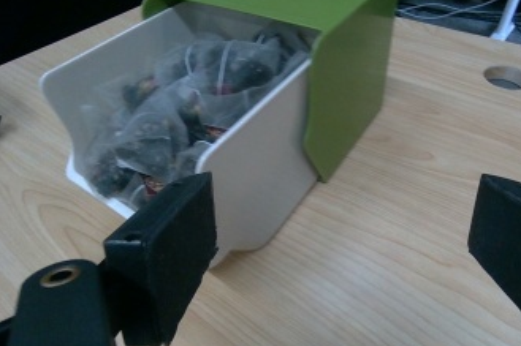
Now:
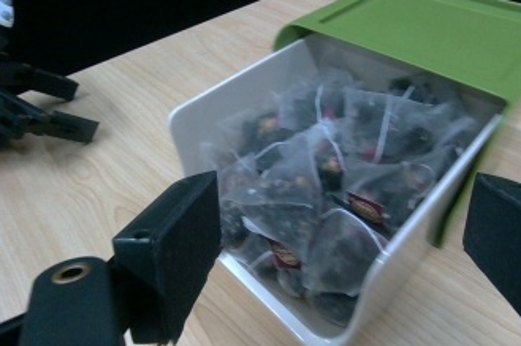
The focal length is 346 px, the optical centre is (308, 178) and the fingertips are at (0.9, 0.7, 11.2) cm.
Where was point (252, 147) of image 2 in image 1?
[130, 106]
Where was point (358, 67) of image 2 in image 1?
[230, 30]
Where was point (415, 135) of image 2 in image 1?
[252, 68]
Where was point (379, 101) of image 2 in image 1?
[222, 46]
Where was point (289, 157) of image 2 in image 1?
[156, 105]
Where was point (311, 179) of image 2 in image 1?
[173, 119]
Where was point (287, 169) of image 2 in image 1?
[153, 115]
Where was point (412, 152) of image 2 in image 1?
[254, 84]
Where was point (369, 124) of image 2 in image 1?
[214, 64]
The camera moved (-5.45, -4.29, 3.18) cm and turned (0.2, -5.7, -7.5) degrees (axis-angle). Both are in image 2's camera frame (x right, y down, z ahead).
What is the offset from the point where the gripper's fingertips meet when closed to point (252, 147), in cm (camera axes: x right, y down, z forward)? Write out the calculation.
Same point in image 1: (130, 106)
Lens distortion: small
With the camera's turn undone = (130, 106) rotated by (-0.2, 5.7, 7.5) degrees = (182, 91)
Disparity in x = 182 − 252 = -70 px
Pixels from centre = 182 − 308 = -126 px
Depth = (focal length × move right − pixels from centre × move ahead) / disparity = (346 × (-5.45) − (-126) × 3.18) / (-70) = (-1885.7 − (-400.68)) / (-70) = -1485.02 / (-70) = 21.2 cm
Right of the camera = (x − centre x) × depth / focal length = (252 − 308) × 21.2 / 346 = -3.4 cm
Down from the camera = (y − centre y) × depth / focal length = (147 − 178) × 21.2 / 346 = -1.9 cm
From the fingertips = (right, down, depth) − fingertips = (-3.4, -1.9, 21.2) − (0.9, 0.7, 11.2) = (-4.3, -2.6, 10.0) cm
Would the fingertips close on that exact spot? no
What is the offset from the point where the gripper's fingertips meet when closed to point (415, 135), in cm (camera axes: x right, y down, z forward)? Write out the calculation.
Same point in image 1: (252, 68)
Lens distortion: small
With the camera's turn undone = (252, 68) rotated by (-0.2, 5.7, 7.5) degrees = (301, 66)
Disparity in x = 301 − 415 = -114 px
Pixels from centre = 301 − 308 = -7 px
Depth = (focal length × move right − pixels from centre × move ahead) / disparity = (346 × (-5.45) − (-7) × 3.18) / (-114) = (-1885.7 − (-22.26)) / (-114) = -1863.44 / (-114) = 16.3 cm
Right of the camera = (x − centre x) × depth / focal length = (415 − 308) × 16.3 / 346 = 5.0 cm
Down from the camera = (y − centre y) × depth / focal length = (135 − 178) × 16.3 / 346 = -2.0 cm
From the fingertips = (right, down, depth) − fingertips = (5.0, -2.0, 16.3) − (0.9, 0.7, 11.2) = (4.1, -2.7, 5.1) cm
Would the fingertips close on that exact spot? no
